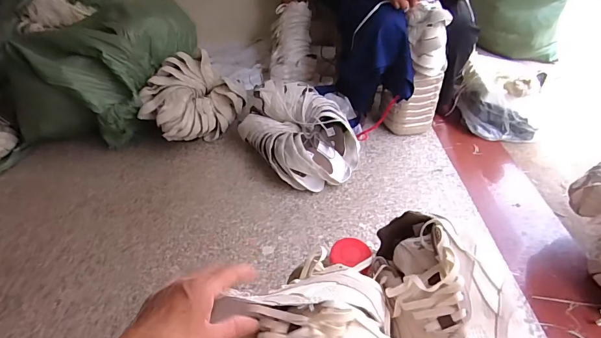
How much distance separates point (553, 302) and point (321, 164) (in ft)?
2.346

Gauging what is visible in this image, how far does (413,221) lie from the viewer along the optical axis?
0.486 meters

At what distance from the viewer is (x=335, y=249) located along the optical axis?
0.507 metres

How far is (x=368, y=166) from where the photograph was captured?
50.33 inches

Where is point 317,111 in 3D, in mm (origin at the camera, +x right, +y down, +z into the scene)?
(57, -190, 1228)

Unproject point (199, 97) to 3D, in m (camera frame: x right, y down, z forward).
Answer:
(-0.374, -0.263, 1.375)

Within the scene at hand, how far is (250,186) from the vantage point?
123.2cm

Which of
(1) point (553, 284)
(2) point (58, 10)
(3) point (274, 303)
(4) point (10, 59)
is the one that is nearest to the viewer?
(3) point (274, 303)

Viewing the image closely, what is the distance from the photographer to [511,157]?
1299 millimetres

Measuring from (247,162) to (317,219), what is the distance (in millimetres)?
368

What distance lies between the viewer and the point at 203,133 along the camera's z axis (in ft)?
4.473

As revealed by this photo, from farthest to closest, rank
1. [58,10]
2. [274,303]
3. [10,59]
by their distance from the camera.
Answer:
[58,10], [10,59], [274,303]

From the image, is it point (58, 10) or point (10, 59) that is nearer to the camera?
point (10, 59)

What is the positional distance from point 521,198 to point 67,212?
141.3 cm

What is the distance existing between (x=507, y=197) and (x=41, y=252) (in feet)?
4.555

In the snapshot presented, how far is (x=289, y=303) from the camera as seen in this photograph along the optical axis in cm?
37.3

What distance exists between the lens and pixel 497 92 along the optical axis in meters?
1.332

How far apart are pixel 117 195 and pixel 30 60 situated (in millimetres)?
510

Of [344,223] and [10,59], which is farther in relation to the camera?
[10,59]

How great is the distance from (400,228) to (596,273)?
2.447 feet

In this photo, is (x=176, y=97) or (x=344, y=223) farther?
(x=176, y=97)

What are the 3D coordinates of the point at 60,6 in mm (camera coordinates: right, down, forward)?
(-982, -661, 1515)

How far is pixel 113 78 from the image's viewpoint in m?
1.249
